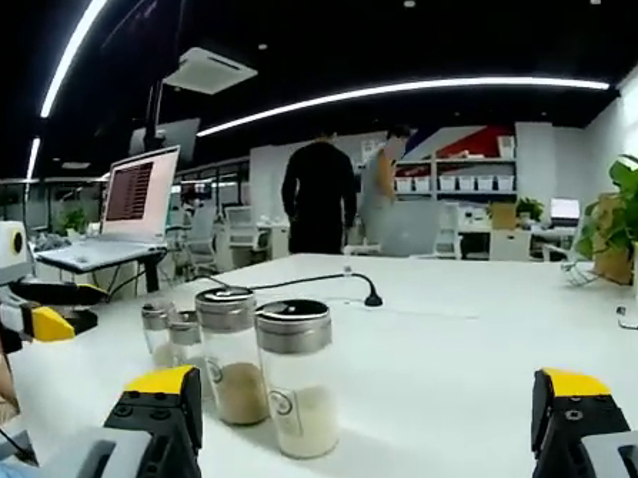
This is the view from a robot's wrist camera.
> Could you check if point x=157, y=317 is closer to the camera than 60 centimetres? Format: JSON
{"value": true}
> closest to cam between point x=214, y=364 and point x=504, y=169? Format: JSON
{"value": "point x=214, y=364"}
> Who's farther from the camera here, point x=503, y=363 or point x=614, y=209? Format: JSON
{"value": "point x=614, y=209"}
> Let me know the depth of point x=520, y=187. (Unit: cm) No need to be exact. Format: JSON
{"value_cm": 408}
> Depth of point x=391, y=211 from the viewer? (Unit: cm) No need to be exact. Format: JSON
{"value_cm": 207}
